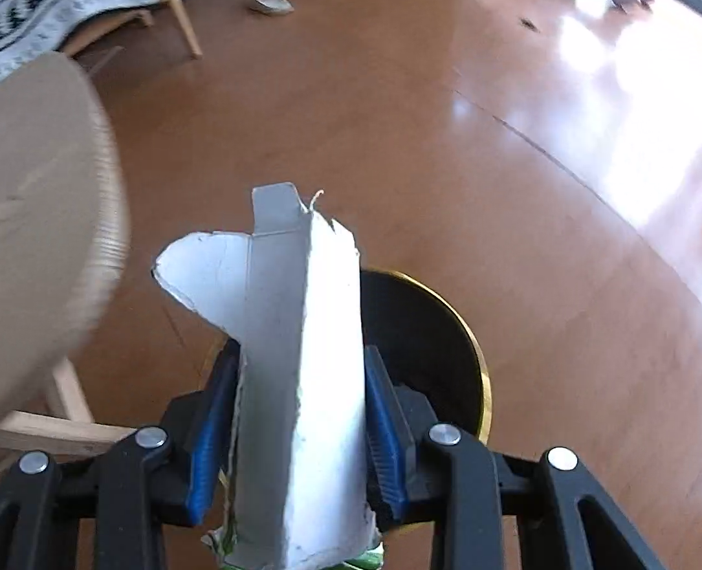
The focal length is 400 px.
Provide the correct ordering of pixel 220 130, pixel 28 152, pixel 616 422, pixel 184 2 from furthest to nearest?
pixel 184 2, pixel 220 130, pixel 616 422, pixel 28 152

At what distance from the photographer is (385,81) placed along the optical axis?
89.9 cm

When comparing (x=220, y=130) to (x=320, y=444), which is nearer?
(x=320, y=444)

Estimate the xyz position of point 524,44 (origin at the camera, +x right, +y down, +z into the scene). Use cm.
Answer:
(56.0, -71.8, 97.3)

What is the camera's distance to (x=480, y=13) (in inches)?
42.32

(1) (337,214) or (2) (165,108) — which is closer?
(1) (337,214)

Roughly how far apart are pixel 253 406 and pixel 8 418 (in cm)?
17.2

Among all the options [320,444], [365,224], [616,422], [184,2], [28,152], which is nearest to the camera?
[320,444]

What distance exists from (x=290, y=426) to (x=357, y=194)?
2.258ft

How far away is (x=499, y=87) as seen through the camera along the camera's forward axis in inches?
34.21

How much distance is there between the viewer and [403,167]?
758mm

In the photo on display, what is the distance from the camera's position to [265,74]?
959 millimetres

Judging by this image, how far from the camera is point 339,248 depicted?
0.111 meters

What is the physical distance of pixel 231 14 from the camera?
3.950 feet

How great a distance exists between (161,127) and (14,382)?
952 mm

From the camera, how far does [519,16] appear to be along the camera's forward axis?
1066 mm

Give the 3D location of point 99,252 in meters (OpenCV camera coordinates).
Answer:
(-0.127, -0.016, 0.172)

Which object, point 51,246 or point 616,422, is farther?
point 616,422

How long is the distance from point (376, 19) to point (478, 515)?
134.5cm

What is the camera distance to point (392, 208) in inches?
28.12

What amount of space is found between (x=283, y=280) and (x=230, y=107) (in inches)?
37.89

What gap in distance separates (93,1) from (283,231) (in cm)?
111.0

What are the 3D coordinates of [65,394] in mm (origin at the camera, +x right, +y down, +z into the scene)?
(-315, 130, 351)
